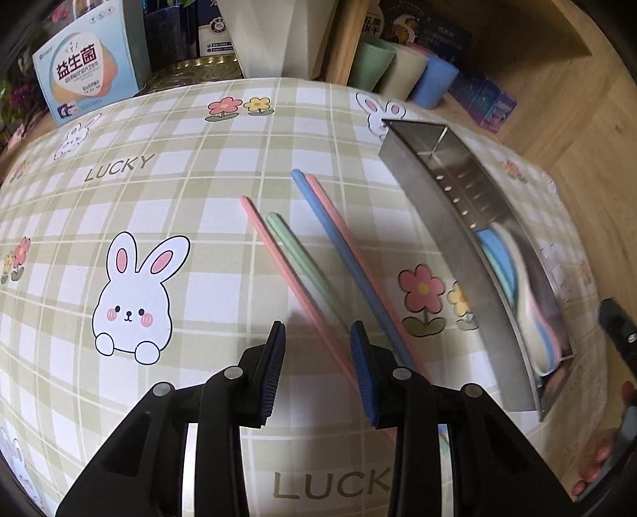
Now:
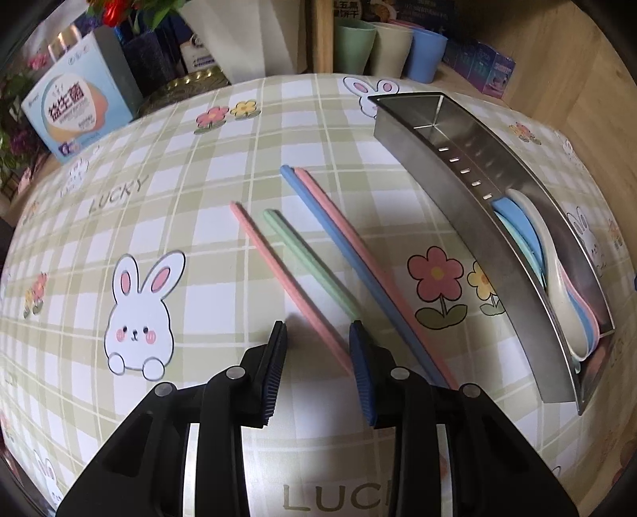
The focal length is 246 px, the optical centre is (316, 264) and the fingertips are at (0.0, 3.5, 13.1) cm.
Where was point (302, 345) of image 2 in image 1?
[301, 341]
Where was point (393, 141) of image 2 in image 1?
[396, 164]
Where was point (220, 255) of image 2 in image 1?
[226, 246]
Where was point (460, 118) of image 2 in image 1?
[457, 150]
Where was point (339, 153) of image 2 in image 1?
[346, 166]
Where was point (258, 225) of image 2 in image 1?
[266, 223]
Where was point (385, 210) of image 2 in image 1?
[382, 226]
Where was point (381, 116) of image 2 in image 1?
[390, 139]
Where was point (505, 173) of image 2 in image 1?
[490, 206]
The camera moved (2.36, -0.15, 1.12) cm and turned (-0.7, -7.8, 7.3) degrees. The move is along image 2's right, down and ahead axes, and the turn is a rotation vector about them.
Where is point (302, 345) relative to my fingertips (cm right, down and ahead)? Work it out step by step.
Same point in image 1: (301, 341)
Lens distortion: small
Without the rotation = (301, 341) rotated by (0.7, 7.8, -7.3) degrees = (344, 337)
Parallax in x = 344 - 302 = 42 px
Pixels from centre = 344 - 316 = 28 px
Depth = (focal length * move right - pixels from centre * move ahead) / parallax = (246 * 2.36 - 28 * 1.12) / 42 = (580.56 - 31.36) / 42 = 549.2 / 42 = 13.1 cm
Right of the camera: about -0.8 cm
Down from the camera: about 4.5 cm
Offset = (right, down, depth) - fingertips = (-0.8, 4.5, 13.1) - (0.0, 3.5, 13.1) = (-0.8, 1.0, 0.0) cm
Would the fingertips close on that exact spot? maybe
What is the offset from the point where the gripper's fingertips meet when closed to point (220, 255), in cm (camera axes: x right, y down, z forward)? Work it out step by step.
Same point in image 1: (226, 246)
Lens distortion: small
Without the rotation = (226, 246) rotated by (0.7, 7.8, -7.3) degrees = (261, 253)
Parallax in x = 261 - 220 = 41 px
Pixels from centre = 261 - 316 = -55 px
Depth = (focal length * move right - pixels from centre * move ahead) / parallax = (246 * 2.36 - (-55) * 1.12) / 41 = (580.56 - (-61.6)) / 41 = 642.16 / 41 = 15.7 cm
Right of the camera: about -6.5 cm
Down from the camera: about -0.6 cm
Offset = (right, down, depth) - fingertips = (-6.5, -0.6, 15.7) - (0.0, 3.5, 13.1) = (-6.5, -4.1, 2.6) cm
Would the fingertips close on that exact spot? no
